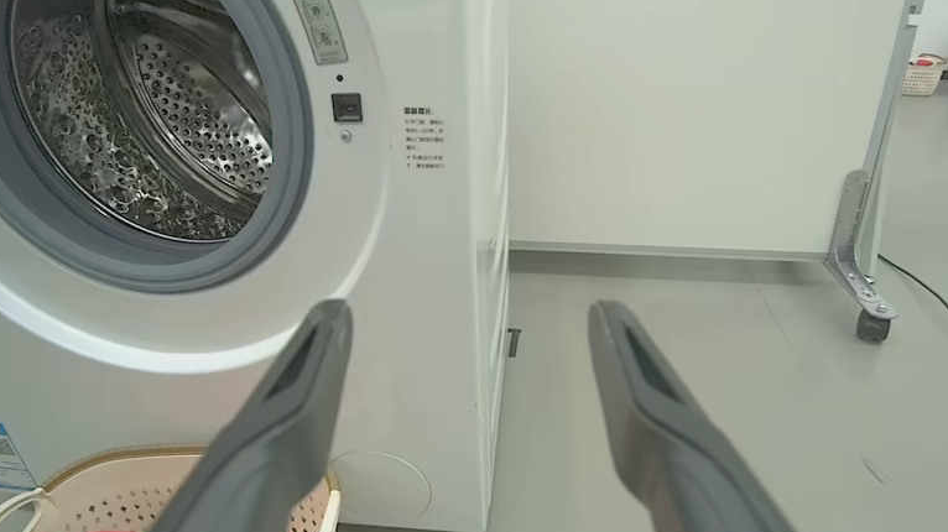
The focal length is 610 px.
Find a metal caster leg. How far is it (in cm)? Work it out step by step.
Pixel: (878, 314)
Opposite edges: (842, 194), (870, 340)
Size in pixels = √((870 − 842)² + (340 − 194)²) = 149 px
Physical size ≈ 23.5 cm
Depth = focal length × physical size ÷ size in pixels = 610 × 23.5 ÷ 149 = 96.2 cm
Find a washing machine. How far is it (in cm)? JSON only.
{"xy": [81, 67], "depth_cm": 69.7}
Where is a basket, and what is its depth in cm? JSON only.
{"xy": [125, 481], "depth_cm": 56.2}
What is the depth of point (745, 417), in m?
0.78
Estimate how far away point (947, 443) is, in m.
0.72
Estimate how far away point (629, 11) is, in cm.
88.4
